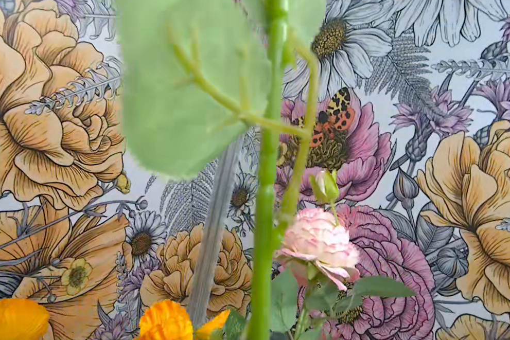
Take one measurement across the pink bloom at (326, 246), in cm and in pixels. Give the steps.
Actual size ≈ 5.7 cm
Edges: (294, 274), (346, 230)
Apparent size = √((346 - 294)² + (274 - 230)²) = 68 px
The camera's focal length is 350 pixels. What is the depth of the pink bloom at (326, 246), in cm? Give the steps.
Depth = focal length × actual size / apparent size = 350 × 5.7 / 68 = 29.3 cm
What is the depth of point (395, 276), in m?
0.690
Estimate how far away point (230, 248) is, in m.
0.922
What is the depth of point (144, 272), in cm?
79.6
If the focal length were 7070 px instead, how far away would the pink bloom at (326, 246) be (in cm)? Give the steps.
Depth = focal length × actual size / apparent size = 7070 × 5.7 / 68 = 592.6 cm
